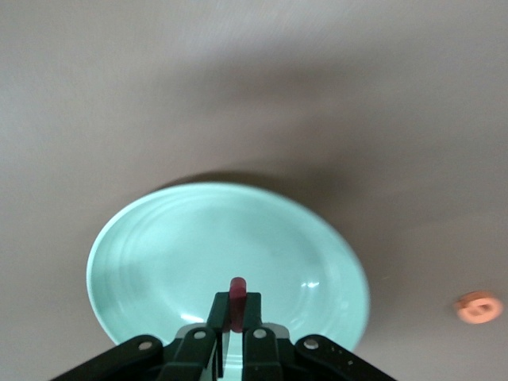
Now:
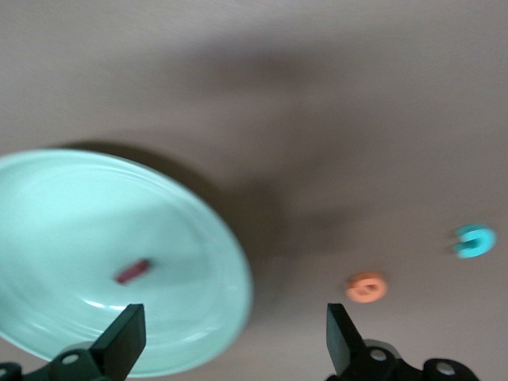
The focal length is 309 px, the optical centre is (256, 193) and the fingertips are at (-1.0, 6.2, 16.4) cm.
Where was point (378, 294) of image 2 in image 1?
[492, 314]
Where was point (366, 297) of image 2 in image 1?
[479, 317]
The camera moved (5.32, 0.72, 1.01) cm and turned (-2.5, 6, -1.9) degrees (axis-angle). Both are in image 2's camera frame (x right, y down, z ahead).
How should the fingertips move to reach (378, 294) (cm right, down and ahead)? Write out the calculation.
In image 1: (492, 314)
Lens distortion: small
Corrected for the turn = (492, 314) rotated by (2.5, -6, 1.9) degrees = (438, 298)
Parallax in x = 438 - 378 = 60 px
Pixels from centre = 438 - 256 = 182 px
Depth = (focal length * move right - pixels from centre * move ahead) / parallax = (309 * 5.32 - 182 * 1.01) / 60 = (1643.88 - 183.82) / 60 = 1460.06 / 60 = 24.3 cm
Right of the camera = (x - centre x) * depth / focal length = (378 - 256) * 24.3 / 309 = 9.6 cm
Down from the camera = (y - centre y) * depth / focal length = (294 - 193) * 24.3 / 309 = 7.9 cm
From the fingertips = (right, down, depth) - fingertips = (9.6, 7.9, 24.3) - (-1.0, 6.2, 16.4) = (10.6, 1.7, 7.9) cm
Between the fingers? no
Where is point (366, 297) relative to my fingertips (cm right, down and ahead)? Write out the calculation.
In image 1: (479, 317)
Lens distortion: small
Corrected for the turn = (479, 317) rotated by (2.5, -6, 1.9) degrees = (427, 300)
Parallax in x = 427 - 366 = 61 px
Pixels from centre = 427 - 256 = 171 px
Depth = (focal length * move right - pixels from centre * move ahead) / parallax = (309 * 5.32 - 171 * 1.01) / 61 = (1643.88 - 172.71) / 61 = 1471.17 / 61 = 24.1 cm
Right of the camera = (x - centre x) * depth / focal length = (366 - 256) * 24.1 / 309 = 8.6 cm
Down from the camera = (y - centre y) * depth / focal length = (297 - 193) * 24.1 / 309 = 8.1 cm
From the fingertips = (right, down, depth) - fingertips = (8.6, 8.1, 24.1) - (-1.0, 6.2, 16.4) = (9.6, 1.9, 7.7) cm
Between the fingers? no
